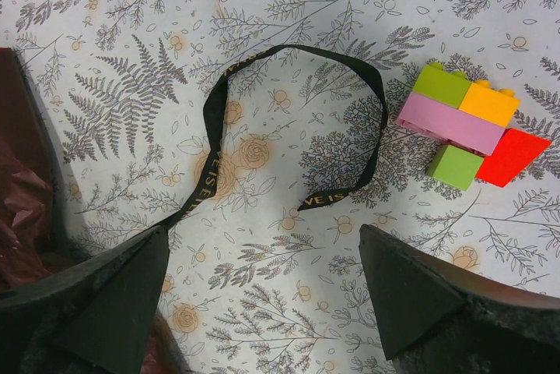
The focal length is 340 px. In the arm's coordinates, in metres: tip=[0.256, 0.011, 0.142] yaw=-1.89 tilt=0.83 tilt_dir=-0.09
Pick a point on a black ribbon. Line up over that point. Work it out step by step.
Black ribbon: at (323, 198)
Where the gripper would land: (304, 201)
Offset right in the picture ≈ 0.015 m
Offset up in the picture ≈ 0.003 m
Picture right, in the arm's axes = (cos(yaw), sin(yaw)) = (cos(-1.89), sin(-1.89)) = (-0.314, -0.949)
Picture up, in the arm's axes = (-sin(yaw), cos(yaw)) = (0.949, -0.314)
Move = offset right × picture right + offset up × picture up = 0.015 × (-0.314, -0.949) + 0.003 × (0.949, -0.314) = (-0.002, -0.015) m
Target = tip + move = (0.256, 0.011) + (-0.002, -0.015) = (0.254, -0.004) m
Distance to move = √((-0.002)² + (-0.015)²) = 0.015 m
Already lined up (within 0.02 m)? 0.015 < 0.02, so yes
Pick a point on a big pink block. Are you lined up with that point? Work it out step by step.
Big pink block: at (435, 120)
Where the gripper would land: (304, 201)
Offset right in the picture ≈ 0.091 m
Offset up in the picture ≈ 0.059 m
Picture right, in the arm's axes = (cos(yaw), sin(yaw)) = (cos(-1.89), sin(-1.89)) = (-0.314, -0.949)
Picture up, in the arm's axes = (-sin(yaw), cos(yaw)) = (0.949, -0.314)
Move = offset right × picture right + offset up × picture up = 0.091 × (-0.314, -0.949) + 0.059 × (0.949, -0.314) = (0.027, -0.105) m
Target = tip + move = (0.256, 0.011) + (0.027, -0.105) = (0.283, -0.094) m
Distance to move = √(0.027² + (-0.105)²) = 0.108 m
Lined up (within 0.02 m)? 0.108 ≥ 0.02, so no
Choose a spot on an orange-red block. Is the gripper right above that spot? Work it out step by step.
Orange-red block: at (519, 147)
Where the gripper would land: (304, 201)
Offset right in the picture ≈ 0.144 m
Offset up in the picture ≈ 0.040 m
Picture right, in the arm's axes = (cos(yaw), sin(yaw)) = (cos(-1.89), sin(-1.89)) = (-0.314, -0.949)
Picture up, in the arm's axes = (-sin(yaw), cos(yaw)) = (0.949, -0.314)
Move = offset right × picture right + offset up × picture up = 0.144 × (-0.314, -0.949) + 0.040 × (0.949, -0.314) = (-0.007, -0.149) m
Target = tip + move = (0.256, 0.011) + (-0.007, -0.149) = (0.249, -0.138) m
Distance to move = √((-0.007)² + (-0.149)²) = 0.149 m
Lined up (within 0.02 m)? 0.149 ≥ 0.02, so no
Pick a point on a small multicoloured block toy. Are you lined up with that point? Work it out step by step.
Small multicoloured block toy: at (455, 111)
Where the gripper would land: (304, 201)
Offset right in the picture ≈ 0.103 m
Offset up in the picture ≈ 0.065 m
Picture right, in the arm's axes = (cos(yaw), sin(yaw)) = (cos(-1.89), sin(-1.89)) = (-0.314, -0.949)
Picture up, in the arm's axes = (-sin(yaw), cos(yaw)) = (0.949, -0.314)
Move = offset right × picture right + offset up × picture up = 0.103 × (-0.314, -0.949) + 0.065 × (0.949, -0.314) = (0.029, -0.118) m
Target = tip + move = (0.256, 0.011) + (0.029, -0.118) = (0.285, -0.107) m
Distance to move = √(0.029² + (-0.118)²) = 0.122 m
Lined up (within 0.02 m)? 0.122 ≥ 0.02, so no
